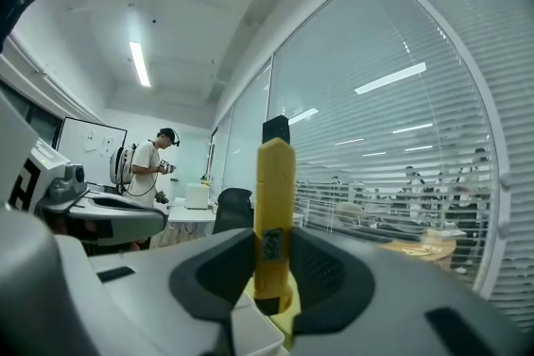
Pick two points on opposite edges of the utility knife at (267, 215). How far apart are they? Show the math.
Real size ≈ 2.7 cm
Opposite edges: (254, 215), (292, 216)
Apparent size = √((292 − 254)² + (216 − 215)²) = 38 px
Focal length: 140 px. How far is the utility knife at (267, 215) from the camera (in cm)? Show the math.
Depth = focal length × real size ÷ apparent size = 140 × 2.7 ÷ 38 = 9.9 cm
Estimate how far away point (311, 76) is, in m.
0.702
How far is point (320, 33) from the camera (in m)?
0.664
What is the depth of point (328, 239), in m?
0.077
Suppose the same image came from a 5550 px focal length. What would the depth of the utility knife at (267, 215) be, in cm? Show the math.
Depth = focal length × real size ÷ apparent size = 5550 × 2.7 ÷ 38 = 394.3 cm
